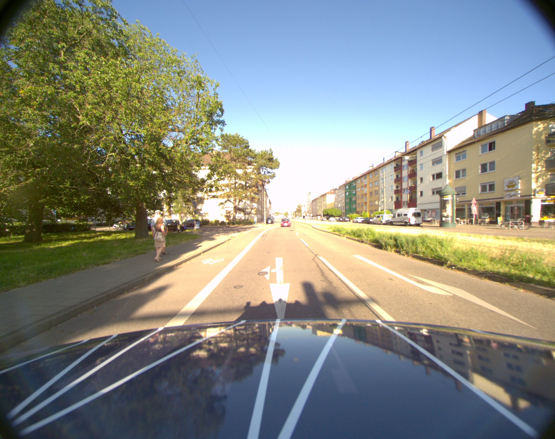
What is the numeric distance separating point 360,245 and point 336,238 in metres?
3.20

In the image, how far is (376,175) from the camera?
5889 cm

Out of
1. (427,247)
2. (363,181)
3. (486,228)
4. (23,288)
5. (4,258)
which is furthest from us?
(363,181)

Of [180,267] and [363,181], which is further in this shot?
[363,181]

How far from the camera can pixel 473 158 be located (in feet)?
97.3

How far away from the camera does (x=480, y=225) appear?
1019 inches

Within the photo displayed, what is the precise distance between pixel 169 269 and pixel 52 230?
75.9 ft

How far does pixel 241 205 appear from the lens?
52.1 metres

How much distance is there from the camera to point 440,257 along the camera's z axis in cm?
548

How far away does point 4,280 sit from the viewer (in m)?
4.88

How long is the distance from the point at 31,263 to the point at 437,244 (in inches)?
535

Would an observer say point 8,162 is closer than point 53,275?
No

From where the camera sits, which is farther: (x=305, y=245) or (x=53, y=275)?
(x=305, y=245)

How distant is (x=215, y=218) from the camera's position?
52489 mm

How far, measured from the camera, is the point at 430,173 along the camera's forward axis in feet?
123

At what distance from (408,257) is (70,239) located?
22429mm

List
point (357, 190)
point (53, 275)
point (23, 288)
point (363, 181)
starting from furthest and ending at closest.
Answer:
point (357, 190)
point (363, 181)
point (53, 275)
point (23, 288)

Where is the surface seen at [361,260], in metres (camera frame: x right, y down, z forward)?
(2.99, 1.40, 7.06)

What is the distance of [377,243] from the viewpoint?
9.58m

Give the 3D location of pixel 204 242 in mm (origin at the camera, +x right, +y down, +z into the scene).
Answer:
(-4843, 1350, 12806)

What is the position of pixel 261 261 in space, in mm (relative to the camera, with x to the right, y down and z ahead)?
(-676, 1524, 7537)

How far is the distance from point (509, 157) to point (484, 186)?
5478mm

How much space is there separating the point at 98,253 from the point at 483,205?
46.0 meters
